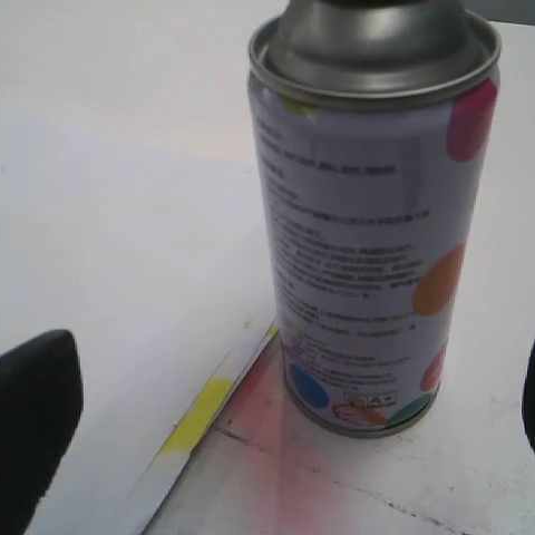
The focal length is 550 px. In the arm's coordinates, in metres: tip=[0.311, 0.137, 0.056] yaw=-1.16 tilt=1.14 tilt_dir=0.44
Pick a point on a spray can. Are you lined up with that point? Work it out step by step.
Spray can: pixel (368, 213)
Where the gripper would land, going straight down: (310, 523)
Error right in the image ≈ 0.016 m
Error up in the image ≈ 0.032 m
Image right, in the arm's axes = (cos(yaw), sin(yaw)) = (cos(-1.16), sin(-1.16)) = (0.399, -0.917)
Image up, in the arm's axes = (-sin(yaw), cos(yaw)) = (0.917, 0.399)
Move = error right × image right + error up × image up = 0.016 × (0.399, -0.917) + 0.032 × (0.917, 0.399) = (0.036, -0.002) m
New position = tip + move = (0.311, 0.137) + (0.036, -0.002) = (0.347, 0.135) m
Distance to move = √(0.036² + (-0.002)²) = 0.036 m
Lined up (within 0.02 m)? 0.036 ≥ 0.02, so no
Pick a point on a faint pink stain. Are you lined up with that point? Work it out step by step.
Faint pink stain: pixel (307, 469)
Where the gripper would land, going straight down: (310, 523)
Error right in the image ≈ 0.000 m
Error up in the image ≈ 0.017 m
Image right, in the arm's axes = (cos(yaw), sin(yaw)) = (cos(-1.16), sin(-1.16)) = (0.399, -0.917)
Image up, in the arm's axes = (-sin(yaw), cos(yaw)) = (0.917, 0.399)
Move = error right × image right + error up × image up = 0.000 × (0.399, -0.917) + 0.017 × (0.917, 0.399) = (0.016, 0.007) m
New position = tip + move = (0.311, 0.137) + (0.016, 0.007) = (0.327, 0.144) m
Distance to move = √(0.016² + 0.007²) = 0.017 m
Lined up (within 0.02 m)? 0.017 < 0.02, so yes
